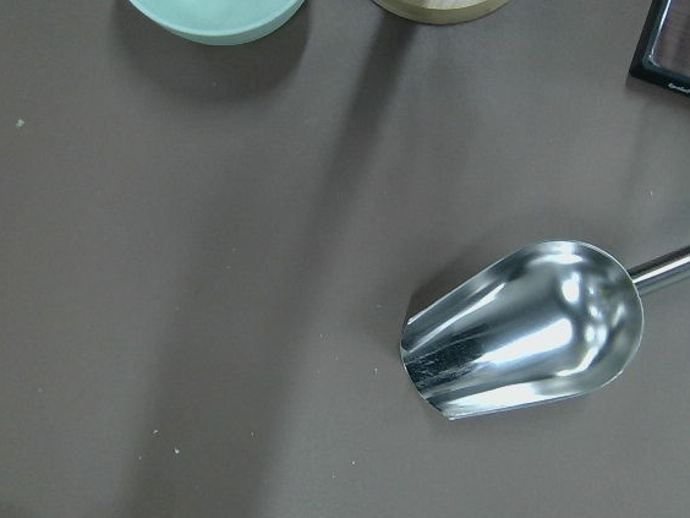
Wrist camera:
Query: Work out how far the scoop at (526, 331) is from the camera's viewpoint.
Result: 36.0 cm.
Query: I want to know how far the surface at (639, 255) is from the camera.
Result: 38.6 cm.
Query: Camera distance of the surface at (230, 311)?
Result: 38.3 cm.
